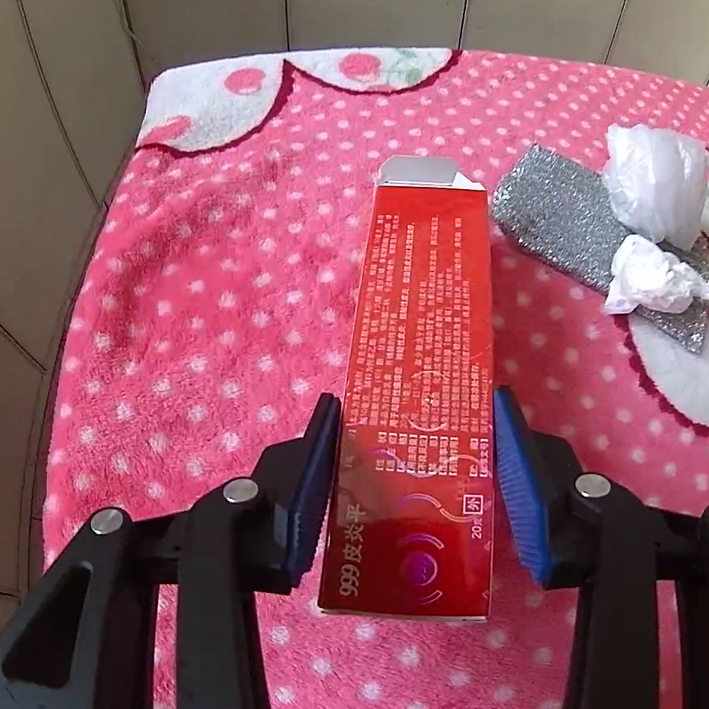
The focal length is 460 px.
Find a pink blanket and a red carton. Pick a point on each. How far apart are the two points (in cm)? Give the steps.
Pink blanket: at (211, 324), depth ≈ 17.8 cm
Red carton: at (410, 510), depth ≈ 9.9 cm
Gap across the image ≈ 9.2 cm
Depth gap = 17.8 - 9.9 = 7.9 cm
Straight-line distance = √(gap across the image² + depth gap²) = √(9.2² + 7.9²) = 12.1 cm
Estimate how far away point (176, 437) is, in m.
0.15
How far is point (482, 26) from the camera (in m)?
0.94
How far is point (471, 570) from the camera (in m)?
0.09
